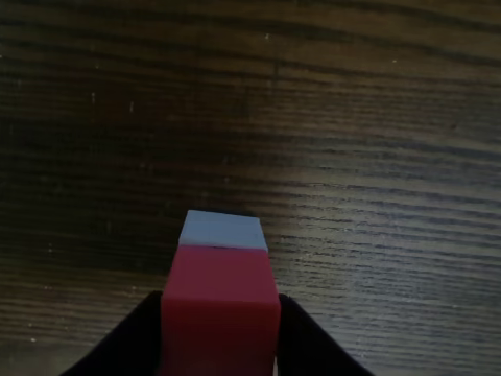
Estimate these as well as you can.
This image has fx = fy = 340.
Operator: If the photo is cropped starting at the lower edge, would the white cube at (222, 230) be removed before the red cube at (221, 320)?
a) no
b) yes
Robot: a
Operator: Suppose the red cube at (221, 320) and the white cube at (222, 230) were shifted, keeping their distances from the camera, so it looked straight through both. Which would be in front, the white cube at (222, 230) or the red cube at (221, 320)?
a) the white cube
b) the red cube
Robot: b
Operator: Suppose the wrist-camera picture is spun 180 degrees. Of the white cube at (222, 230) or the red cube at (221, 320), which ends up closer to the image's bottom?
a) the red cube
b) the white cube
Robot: b
